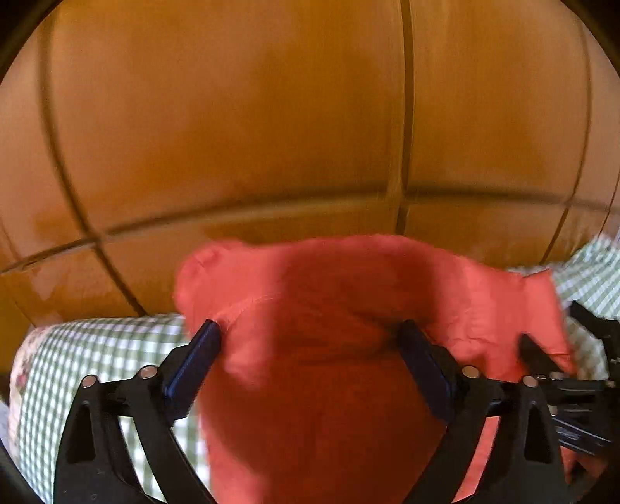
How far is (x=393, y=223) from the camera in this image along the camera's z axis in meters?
0.245

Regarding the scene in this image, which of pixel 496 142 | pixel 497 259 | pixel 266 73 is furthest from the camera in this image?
pixel 497 259

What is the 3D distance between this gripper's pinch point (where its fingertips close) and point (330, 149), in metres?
0.145

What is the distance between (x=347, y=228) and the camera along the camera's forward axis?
249 mm

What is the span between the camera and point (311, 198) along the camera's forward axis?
224 millimetres

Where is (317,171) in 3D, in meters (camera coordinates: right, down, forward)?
(0.009, -0.079, 0.205)

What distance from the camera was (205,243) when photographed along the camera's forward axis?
25.1cm

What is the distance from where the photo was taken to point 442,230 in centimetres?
25.3

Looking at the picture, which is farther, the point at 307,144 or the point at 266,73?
the point at 307,144

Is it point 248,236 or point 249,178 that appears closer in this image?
point 249,178

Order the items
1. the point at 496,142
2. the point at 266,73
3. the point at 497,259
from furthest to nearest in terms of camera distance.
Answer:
1. the point at 497,259
2. the point at 496,142
3. the point at 266,73

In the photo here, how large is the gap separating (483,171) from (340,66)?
0.187 meters

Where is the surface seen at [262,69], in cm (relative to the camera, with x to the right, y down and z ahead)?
(-3.5, -14.9, 14.1)

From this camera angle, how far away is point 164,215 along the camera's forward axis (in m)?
0.222

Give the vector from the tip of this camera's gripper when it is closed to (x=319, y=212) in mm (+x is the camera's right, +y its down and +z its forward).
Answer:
(12, -81, 104)

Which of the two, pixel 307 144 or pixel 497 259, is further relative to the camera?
pixel 497 259

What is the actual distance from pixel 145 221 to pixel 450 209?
0.348m

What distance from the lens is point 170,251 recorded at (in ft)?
0.835

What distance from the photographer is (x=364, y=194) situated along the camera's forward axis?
0.222 metres

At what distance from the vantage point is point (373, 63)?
0.139 metres

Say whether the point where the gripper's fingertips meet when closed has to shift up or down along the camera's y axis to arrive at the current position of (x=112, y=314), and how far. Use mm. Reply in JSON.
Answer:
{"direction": "down", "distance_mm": 69}

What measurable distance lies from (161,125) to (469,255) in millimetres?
399

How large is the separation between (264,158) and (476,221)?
0.852ft

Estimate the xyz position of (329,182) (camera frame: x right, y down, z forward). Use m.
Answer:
(0.020, -0.071, 0.213)

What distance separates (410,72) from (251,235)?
22.4 cm

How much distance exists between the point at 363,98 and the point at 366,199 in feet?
0.327

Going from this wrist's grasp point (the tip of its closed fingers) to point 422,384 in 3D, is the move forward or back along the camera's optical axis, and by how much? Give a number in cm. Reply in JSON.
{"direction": "back", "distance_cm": 4.9}
